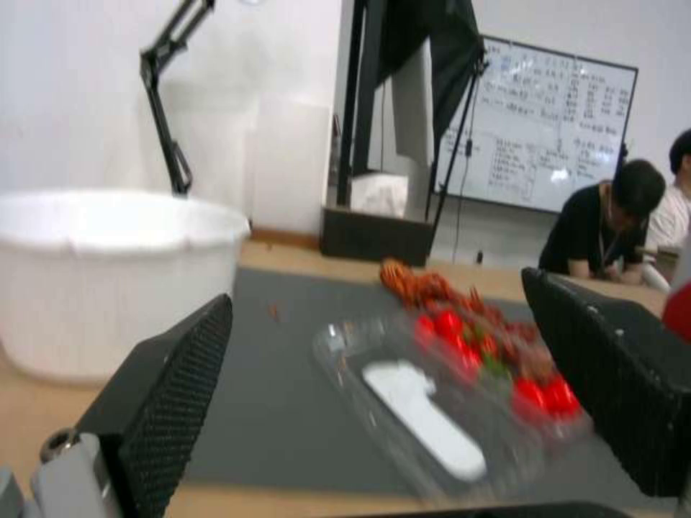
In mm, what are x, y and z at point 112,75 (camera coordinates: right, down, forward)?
(-482, -290, 721)

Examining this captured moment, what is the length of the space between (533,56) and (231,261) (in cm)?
290.2

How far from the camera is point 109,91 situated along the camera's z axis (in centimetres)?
72.6

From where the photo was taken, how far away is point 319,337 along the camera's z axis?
0.381 m

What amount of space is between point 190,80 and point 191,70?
0.052 ft

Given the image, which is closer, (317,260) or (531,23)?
(317,260)

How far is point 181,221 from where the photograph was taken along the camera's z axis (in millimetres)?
435

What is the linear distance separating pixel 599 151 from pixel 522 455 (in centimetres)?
315.8

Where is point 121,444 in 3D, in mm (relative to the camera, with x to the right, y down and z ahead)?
(-42, 26, 66)

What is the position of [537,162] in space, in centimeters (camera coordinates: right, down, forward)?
(148.3, -57.1, 268.2)

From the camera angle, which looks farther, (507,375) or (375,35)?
(375,35)

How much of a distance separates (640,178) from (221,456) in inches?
77.87

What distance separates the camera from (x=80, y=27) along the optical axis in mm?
697

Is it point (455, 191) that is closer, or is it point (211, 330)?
point (211, 330)

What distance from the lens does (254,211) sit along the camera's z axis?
0.759 m

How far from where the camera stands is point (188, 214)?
17.21 inches

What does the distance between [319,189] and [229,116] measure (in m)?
0.228

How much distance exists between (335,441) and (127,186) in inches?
28.67

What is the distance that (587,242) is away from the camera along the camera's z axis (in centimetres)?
177.8

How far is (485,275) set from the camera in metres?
0.786

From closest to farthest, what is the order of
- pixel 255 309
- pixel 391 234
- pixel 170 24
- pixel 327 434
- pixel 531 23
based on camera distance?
pixel 327 434 → pixel 255 309 → pixel 170 24 → pixel 391 234 → pixel 531 23

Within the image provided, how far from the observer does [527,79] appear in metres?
2.571

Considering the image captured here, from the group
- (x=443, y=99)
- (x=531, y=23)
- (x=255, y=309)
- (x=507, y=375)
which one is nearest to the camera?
(x=507, y=375)
